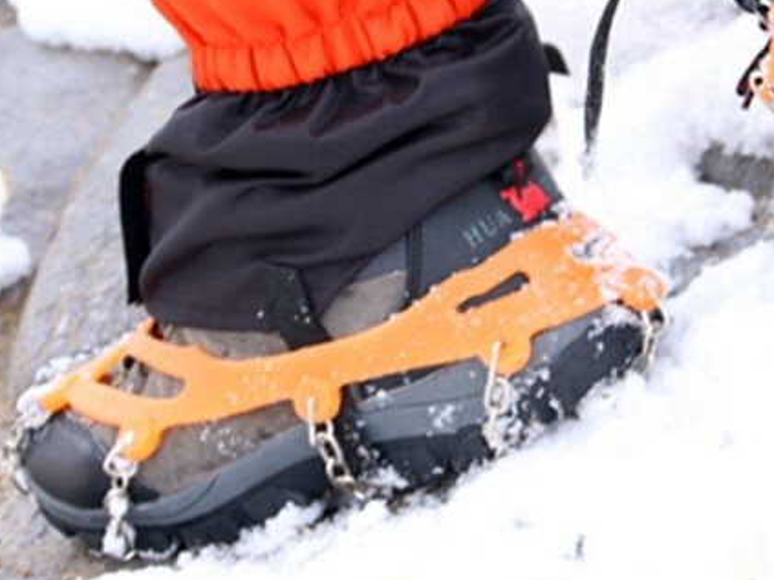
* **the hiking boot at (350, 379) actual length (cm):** 27.4
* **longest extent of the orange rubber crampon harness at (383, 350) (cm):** 26.1
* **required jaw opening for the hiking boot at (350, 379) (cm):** 10.5
